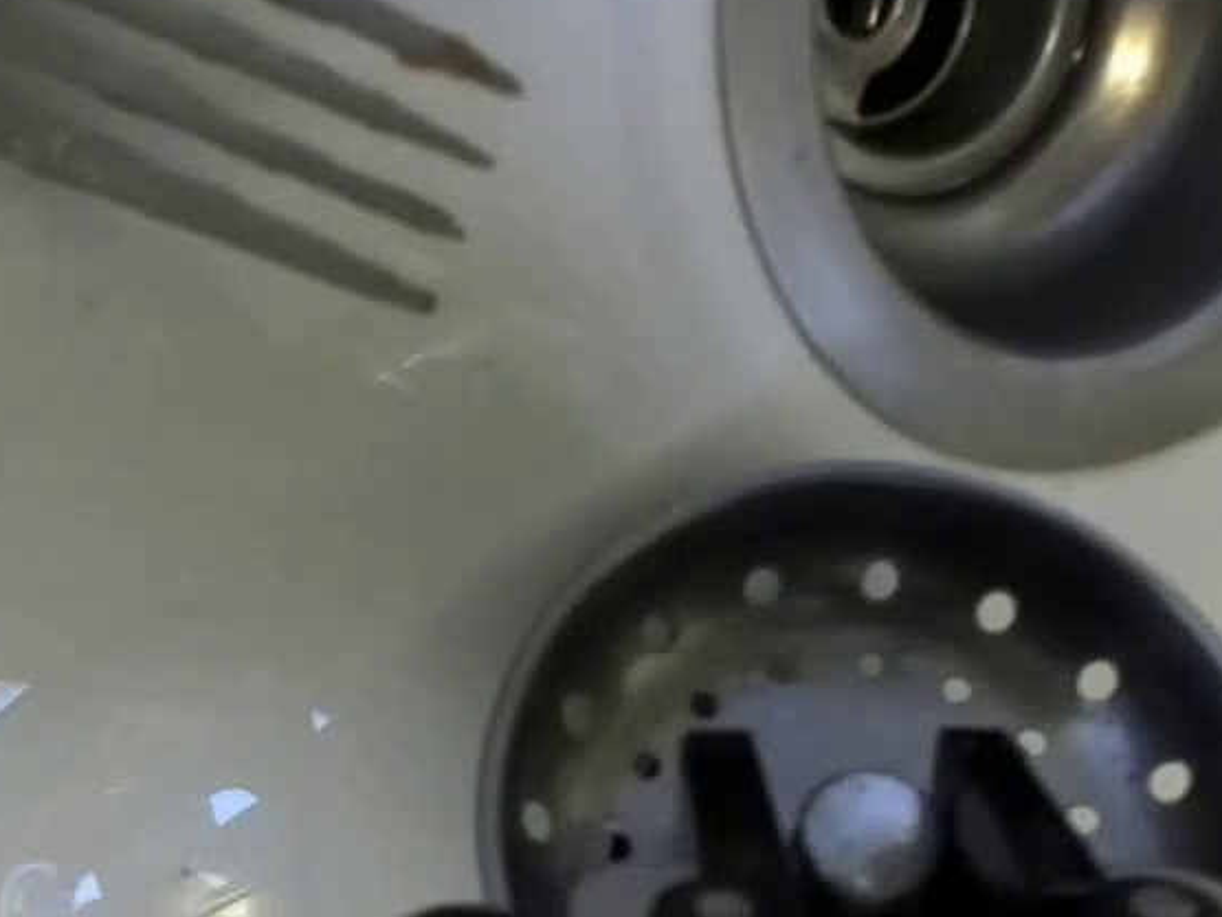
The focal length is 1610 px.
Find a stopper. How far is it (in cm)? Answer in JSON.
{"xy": [869, 830], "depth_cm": 16.5}
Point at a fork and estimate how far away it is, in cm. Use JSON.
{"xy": [159, 97], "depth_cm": 14.4}
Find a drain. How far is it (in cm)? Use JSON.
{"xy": [1062, 410], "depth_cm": 20.2}
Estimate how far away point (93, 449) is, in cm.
15.4
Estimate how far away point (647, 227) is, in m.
0.169
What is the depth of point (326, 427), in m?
0.163
